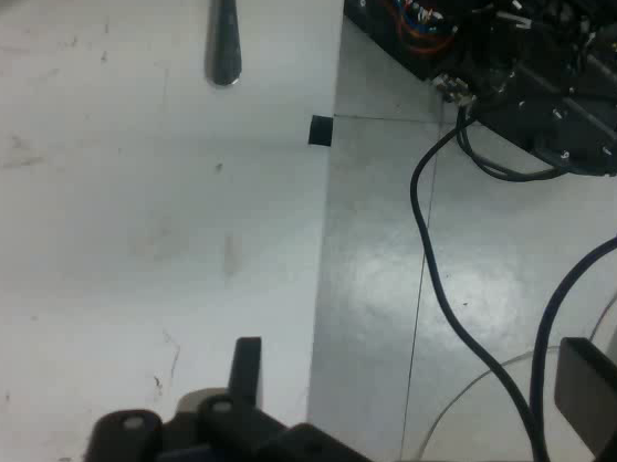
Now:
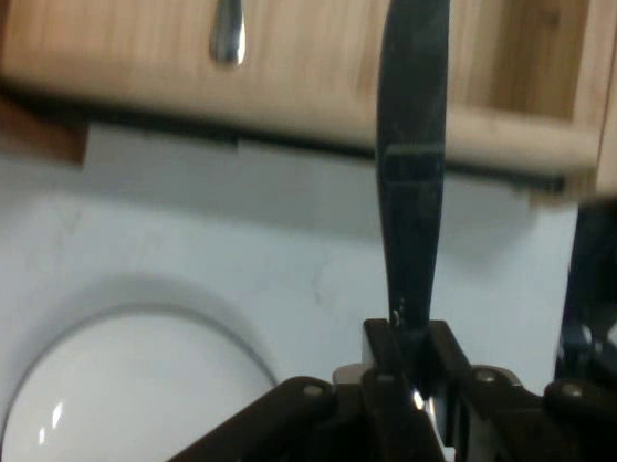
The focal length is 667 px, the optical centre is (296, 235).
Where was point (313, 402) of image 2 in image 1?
moved
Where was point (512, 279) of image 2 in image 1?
out of view
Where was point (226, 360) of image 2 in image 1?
out of view
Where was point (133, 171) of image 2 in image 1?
out of view
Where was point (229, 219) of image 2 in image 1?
out of view
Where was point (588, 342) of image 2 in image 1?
out of view
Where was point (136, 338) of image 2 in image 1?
out of view
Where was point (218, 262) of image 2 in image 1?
out of view
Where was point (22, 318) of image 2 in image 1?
out of view
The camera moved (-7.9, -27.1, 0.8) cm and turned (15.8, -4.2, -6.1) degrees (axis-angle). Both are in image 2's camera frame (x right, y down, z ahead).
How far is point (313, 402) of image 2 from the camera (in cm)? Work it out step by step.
Match in image 1: it moved, so can't triangulate
Depth ≈ 12.9 cm
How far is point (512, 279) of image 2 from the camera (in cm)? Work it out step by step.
Match in image 1: out of view, so can't triangulate
Depth ≈ 43.0 cm
